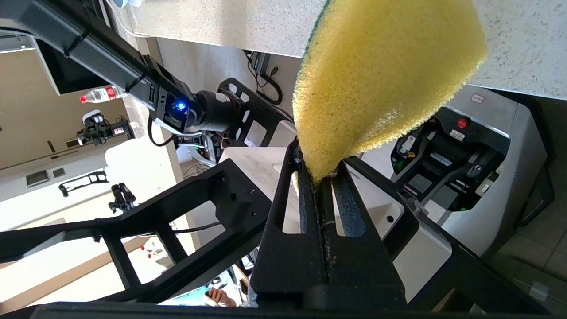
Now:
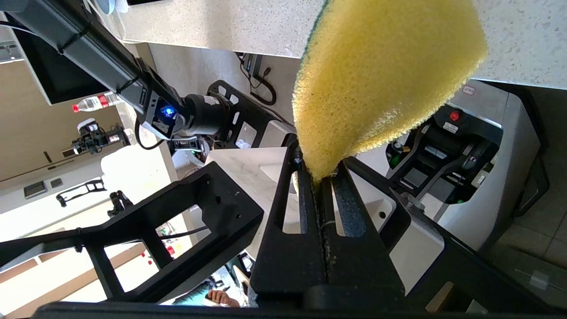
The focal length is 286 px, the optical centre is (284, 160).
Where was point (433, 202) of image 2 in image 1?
[436, 208]
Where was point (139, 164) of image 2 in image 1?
[143, 157]
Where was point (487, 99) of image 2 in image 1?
[495, 108]
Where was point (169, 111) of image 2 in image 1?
[181, 106]
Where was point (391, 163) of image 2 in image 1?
[396, 168]
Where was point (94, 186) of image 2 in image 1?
[96, 177]
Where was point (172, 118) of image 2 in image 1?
[183, 113]
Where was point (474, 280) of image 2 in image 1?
[480, 287]
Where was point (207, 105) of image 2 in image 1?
[218, 102]
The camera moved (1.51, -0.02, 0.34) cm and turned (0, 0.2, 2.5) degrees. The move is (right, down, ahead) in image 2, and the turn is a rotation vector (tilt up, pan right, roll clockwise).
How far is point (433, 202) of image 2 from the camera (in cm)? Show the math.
Match in image 1: (436, 208)
Lens distortion: small
Corrected for the turn = (436, 208) rotated by (0, -0.2, -2.5) degrees = (437, 201)
Disparity in x = 437 − 433 = 4 px, too small to triangulate
Depth ≈ 110.1 cm
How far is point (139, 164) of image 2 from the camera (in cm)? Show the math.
Match in image 1: (143, 157)
Lens distortion: small
Corrected for the turn = (143, 157) rotated by (0, -0.2, -2.5) degrees = (142, 163)
Disparity in x = 142 − 139 = 3 px, too small to triangulate
Depth ≈ 159.4 cm
